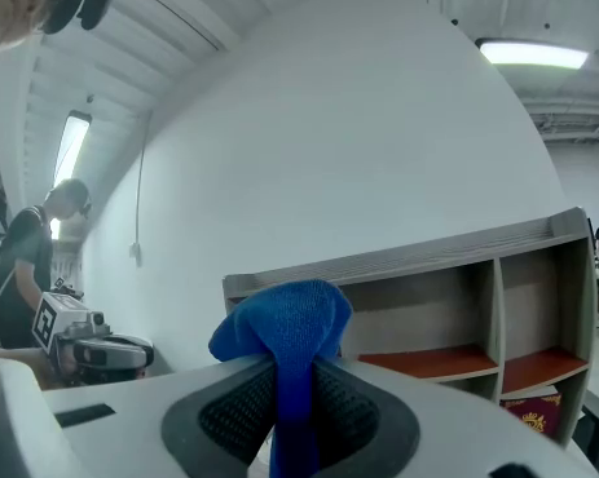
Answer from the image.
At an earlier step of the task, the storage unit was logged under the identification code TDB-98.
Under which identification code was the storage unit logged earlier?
The storage unit was logged under the identification code TDB-98.
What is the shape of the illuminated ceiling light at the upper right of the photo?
Long and rectangular
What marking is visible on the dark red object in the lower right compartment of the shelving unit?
The dark red object bears a gold-coloured emblem.
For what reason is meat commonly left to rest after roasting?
Meat is rested so that it retains more of its juices when it is carved.
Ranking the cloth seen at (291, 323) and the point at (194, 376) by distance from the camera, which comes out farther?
The cloth seen at (291, 323)
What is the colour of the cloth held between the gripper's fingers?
The cloth is blue.
